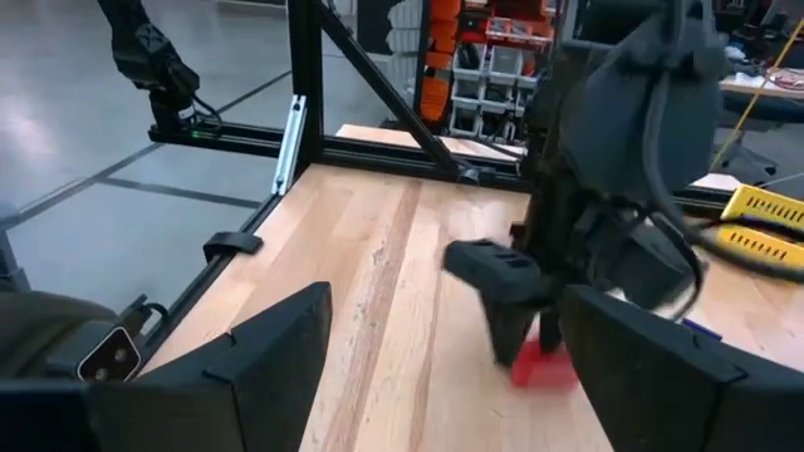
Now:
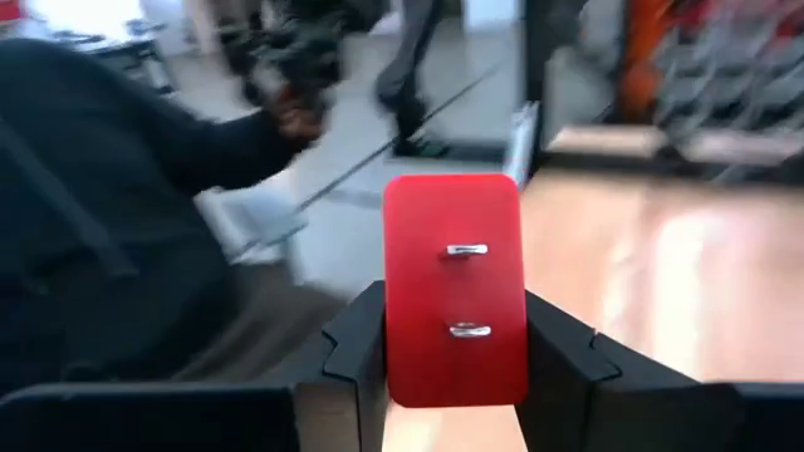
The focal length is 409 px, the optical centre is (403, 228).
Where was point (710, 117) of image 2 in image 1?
[480, 131]
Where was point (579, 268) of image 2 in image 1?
[334, 261]
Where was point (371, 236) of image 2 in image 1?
[156, 233]
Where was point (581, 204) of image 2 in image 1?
[348, 198]
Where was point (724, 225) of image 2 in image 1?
[461, 220]
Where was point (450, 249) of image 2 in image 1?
moved
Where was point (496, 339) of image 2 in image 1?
moved
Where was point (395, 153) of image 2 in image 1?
[155, 135]
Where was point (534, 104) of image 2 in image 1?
[306, 96]
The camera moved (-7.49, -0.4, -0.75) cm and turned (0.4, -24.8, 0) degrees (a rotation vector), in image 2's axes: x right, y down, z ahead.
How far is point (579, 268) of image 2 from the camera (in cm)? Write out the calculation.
Match in image 1: (334, 261)
Lens distortion: small
Without the rotation = (334, 261) rotated by (-0.4, 24.8, 0) degrees = (514, 265)
Parallax in x = 514 − 579 = -65 px
Pixels from centre = 514 − 403 = 111 px
Depth = (focal length × move right − pixels from centre × move ahead) / parallax = (409 × (-7.49) − 111 × (-0.75)) / (-65) = (-3063.41 − (-83.25)) / (-65) = -2980.16 / (-65) = 45.8 cm
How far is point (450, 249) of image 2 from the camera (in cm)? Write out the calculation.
Match in image 1: it moved, so can't triangulate
Estimated depth ≈ 7.8 cm
